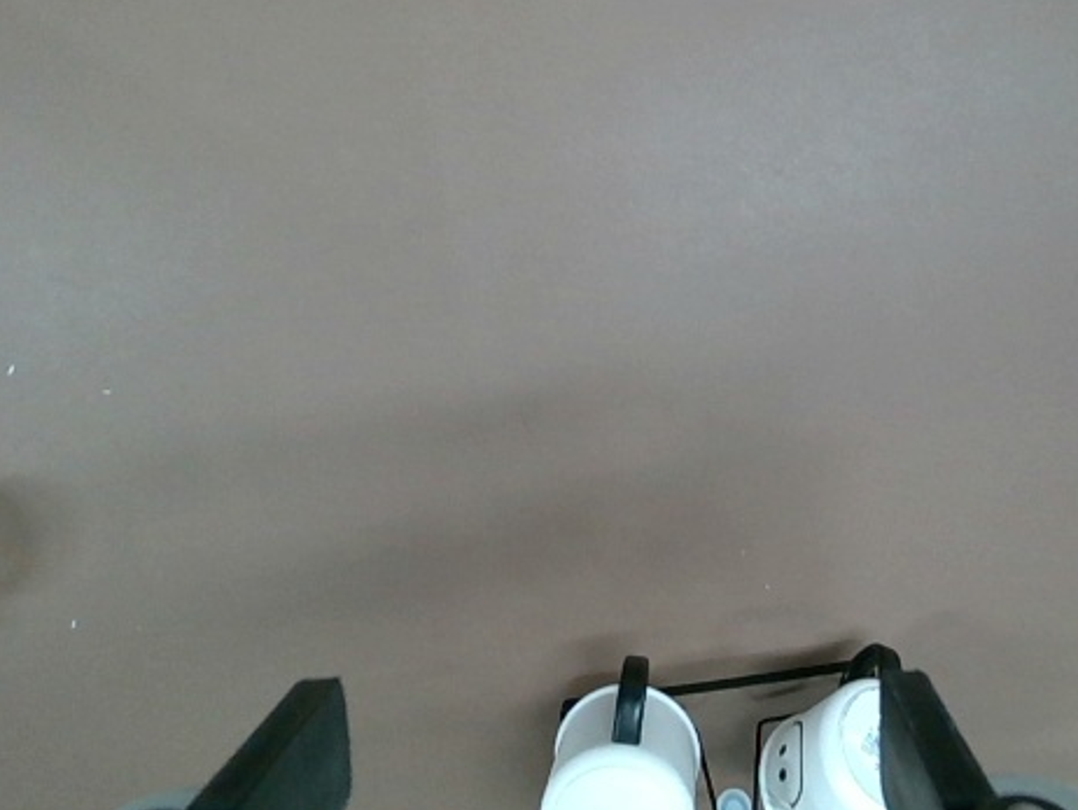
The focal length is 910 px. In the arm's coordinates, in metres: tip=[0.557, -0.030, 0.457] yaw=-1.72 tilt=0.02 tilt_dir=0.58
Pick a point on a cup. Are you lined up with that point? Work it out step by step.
Cup: pixel (619, 790)
Going straight down, the gripper lands at: (662, 381)
Offset right in the picture ≈ -0.023 m
Offset up in the picture ≈ -0.209 m
Picture right, in the arm's axes = (cos(yaw), sin(yaw)) = (cos(-1.72), sin(-1.72)) = (-0.149, -0.989)
Picture up, in the arm's axes = (-sin(yaw), cos(yaw)) = (0.989, -0.149)
Move = offset right × picture right + offset up × picture up = -0.023 × (-0.149, -0.989) + (-0.209) × (0.989, -0.149) = (-0.203, 0.054) m
Target = tip + move = (0.557, -0.030) + (-0.203, 0.054) = (0.354, 0.024) m
Distance to move = √((-0.203)² + 0.054²) = 0.210 m
Lined up (within 0.02 m)? 0.210 ≥ 0.02, so no
